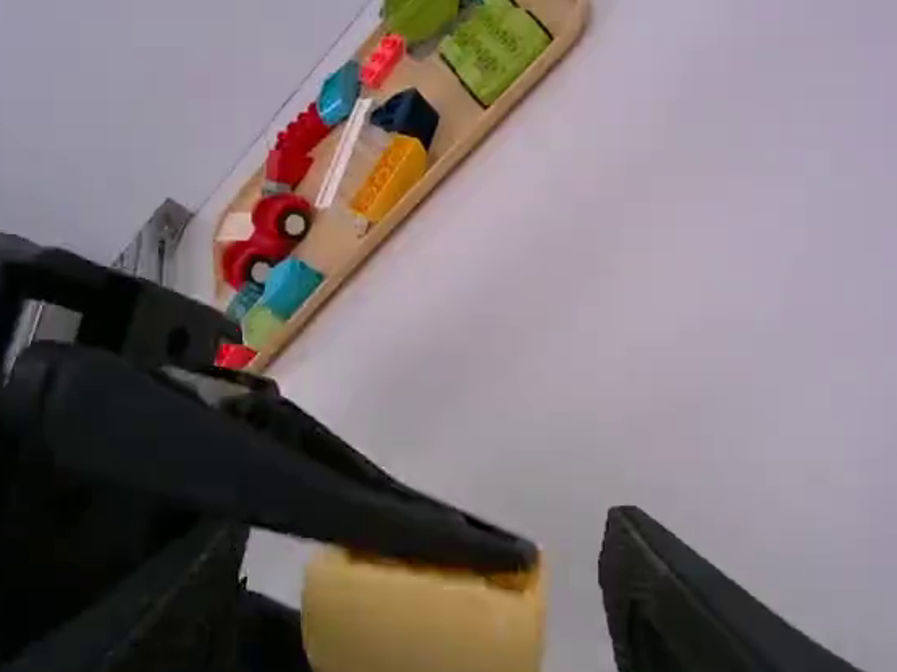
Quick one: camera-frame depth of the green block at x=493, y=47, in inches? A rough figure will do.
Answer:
16 inches
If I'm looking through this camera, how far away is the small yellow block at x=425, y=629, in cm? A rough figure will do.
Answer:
8 centimetres
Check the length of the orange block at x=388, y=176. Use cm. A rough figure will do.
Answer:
6 centimetres
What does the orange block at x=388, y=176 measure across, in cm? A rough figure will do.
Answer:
3 centimetres
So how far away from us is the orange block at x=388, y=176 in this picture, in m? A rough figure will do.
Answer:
0.43 metres
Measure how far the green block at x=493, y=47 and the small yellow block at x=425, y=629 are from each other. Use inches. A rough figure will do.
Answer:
16 inches
